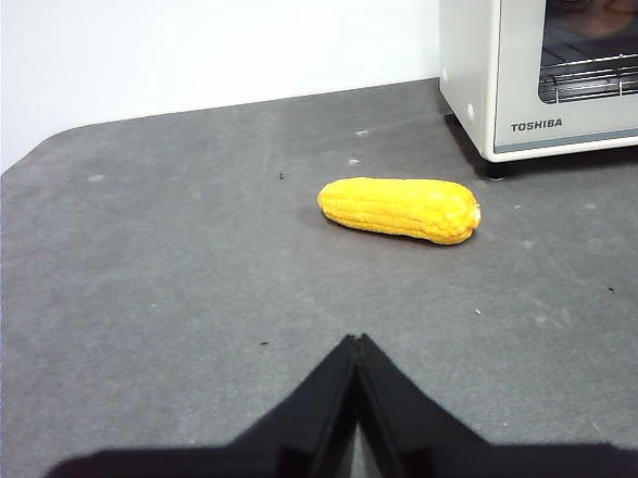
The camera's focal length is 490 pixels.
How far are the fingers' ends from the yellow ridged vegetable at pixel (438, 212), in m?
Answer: 0.240 m.
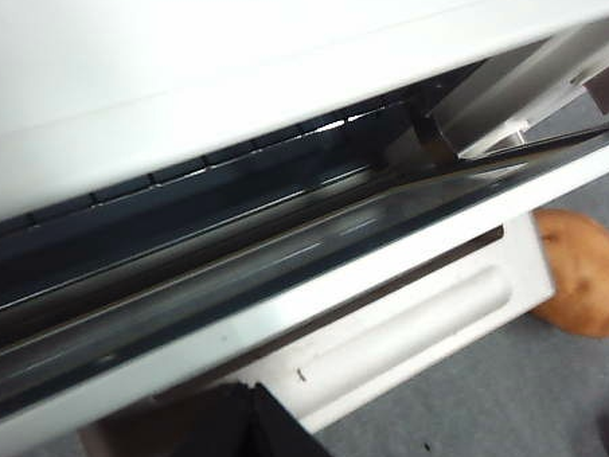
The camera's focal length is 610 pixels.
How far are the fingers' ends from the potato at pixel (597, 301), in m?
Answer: 0.296 m.
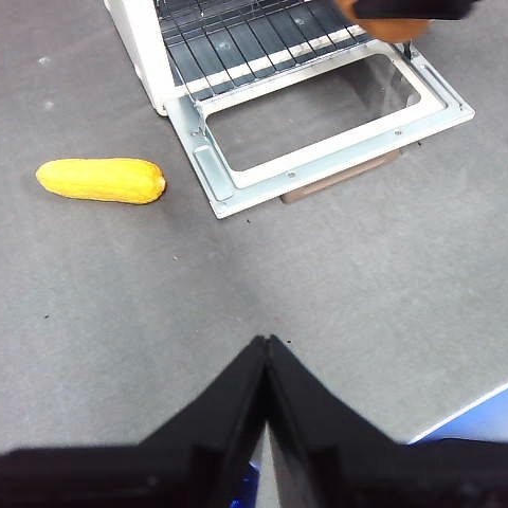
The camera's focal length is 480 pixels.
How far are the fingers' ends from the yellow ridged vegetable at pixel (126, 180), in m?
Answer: 0.405 m.
